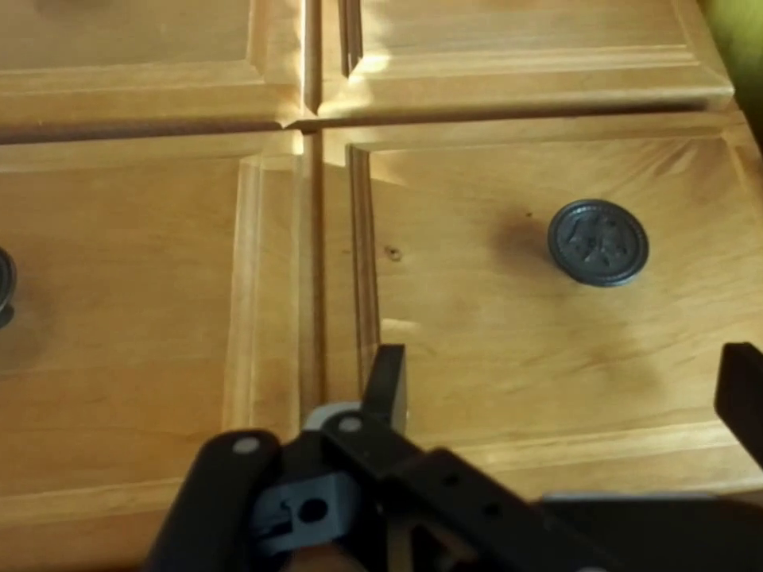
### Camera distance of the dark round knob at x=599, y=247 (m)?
approx. 0.177 metres

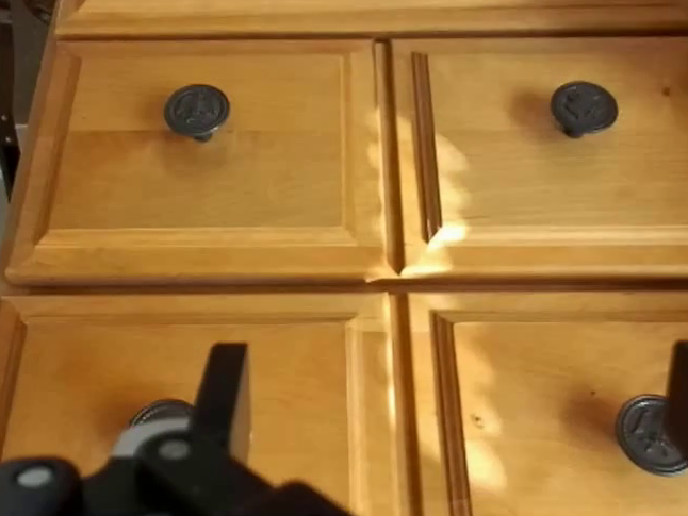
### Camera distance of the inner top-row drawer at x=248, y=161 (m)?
approx. 0.374 metres

